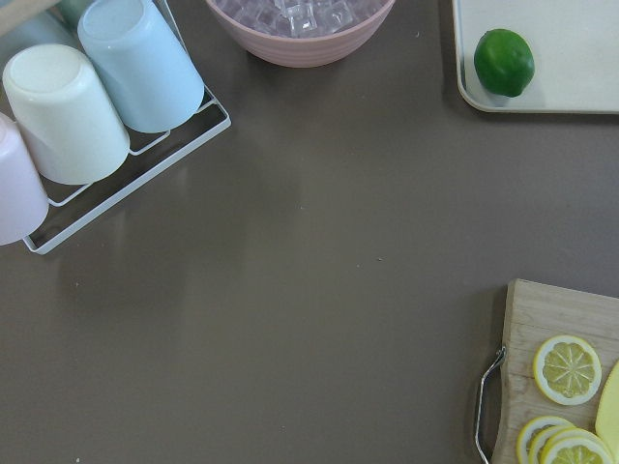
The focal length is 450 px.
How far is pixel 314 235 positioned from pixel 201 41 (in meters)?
0.249

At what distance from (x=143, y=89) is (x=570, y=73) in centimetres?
43.2

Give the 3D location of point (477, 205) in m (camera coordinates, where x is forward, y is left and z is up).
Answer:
(0.445, -0.165, 0.029)

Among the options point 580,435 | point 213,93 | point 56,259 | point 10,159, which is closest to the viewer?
point 10,159

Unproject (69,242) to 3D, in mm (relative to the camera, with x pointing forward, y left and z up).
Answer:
(434, 233, -7)

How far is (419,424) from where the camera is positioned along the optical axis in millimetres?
396

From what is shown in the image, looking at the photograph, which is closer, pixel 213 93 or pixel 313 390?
pixel 313 390

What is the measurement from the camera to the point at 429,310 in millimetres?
420

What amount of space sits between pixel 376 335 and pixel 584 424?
0.188 m

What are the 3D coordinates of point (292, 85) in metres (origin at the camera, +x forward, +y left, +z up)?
(0.476, 0.018, 0.158)

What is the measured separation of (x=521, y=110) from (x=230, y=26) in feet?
0.985

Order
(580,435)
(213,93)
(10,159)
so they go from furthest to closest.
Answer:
(213,93) > (580,435) > (10,159)

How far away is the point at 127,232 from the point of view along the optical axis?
17.19 inches

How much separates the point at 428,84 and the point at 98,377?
1.424 ft

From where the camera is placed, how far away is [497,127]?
465 millimetres

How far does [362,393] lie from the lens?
0.402 m

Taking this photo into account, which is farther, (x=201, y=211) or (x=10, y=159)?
(x=201, y=211)

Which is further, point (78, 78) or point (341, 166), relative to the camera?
point (341, 166)

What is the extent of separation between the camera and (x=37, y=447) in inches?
15.35

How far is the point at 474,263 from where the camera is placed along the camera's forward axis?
43.1 centimetres

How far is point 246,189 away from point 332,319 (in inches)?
6.00

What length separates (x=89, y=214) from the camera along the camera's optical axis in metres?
0.433

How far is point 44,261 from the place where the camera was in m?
0.429
